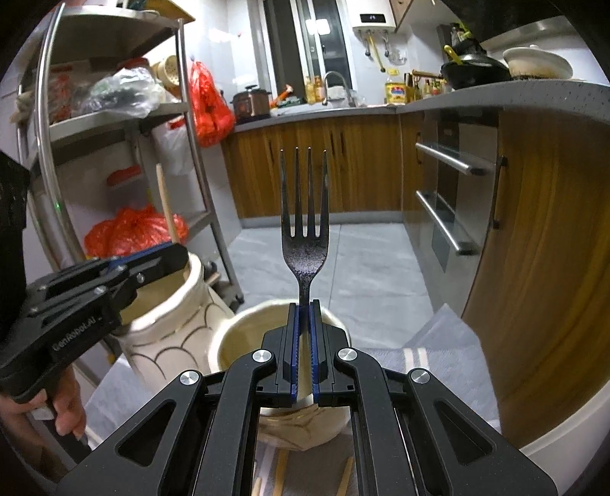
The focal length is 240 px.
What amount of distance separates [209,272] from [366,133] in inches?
45.83

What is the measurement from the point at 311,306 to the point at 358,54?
6.973 feet

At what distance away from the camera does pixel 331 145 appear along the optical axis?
1.352 meters

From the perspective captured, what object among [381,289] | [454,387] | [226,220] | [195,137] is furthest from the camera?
[226,220]

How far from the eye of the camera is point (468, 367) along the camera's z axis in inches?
6.50

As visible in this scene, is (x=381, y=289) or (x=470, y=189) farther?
(x=381, y=289)

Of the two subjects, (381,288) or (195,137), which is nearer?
(195,137)

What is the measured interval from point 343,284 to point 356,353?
1039 millimetres

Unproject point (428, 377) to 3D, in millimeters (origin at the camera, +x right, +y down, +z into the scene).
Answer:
(41, 41, 62)

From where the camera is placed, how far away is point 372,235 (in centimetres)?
145.7

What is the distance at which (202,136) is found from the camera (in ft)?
3.746

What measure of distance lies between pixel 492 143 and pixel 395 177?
109.5cm

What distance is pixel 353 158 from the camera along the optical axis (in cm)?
136.5

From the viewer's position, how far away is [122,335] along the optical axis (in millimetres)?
91

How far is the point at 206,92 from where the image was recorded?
1052 mm

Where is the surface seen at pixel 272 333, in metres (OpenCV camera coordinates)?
(-0.014, 0.034, 0.095)

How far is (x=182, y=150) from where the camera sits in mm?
870

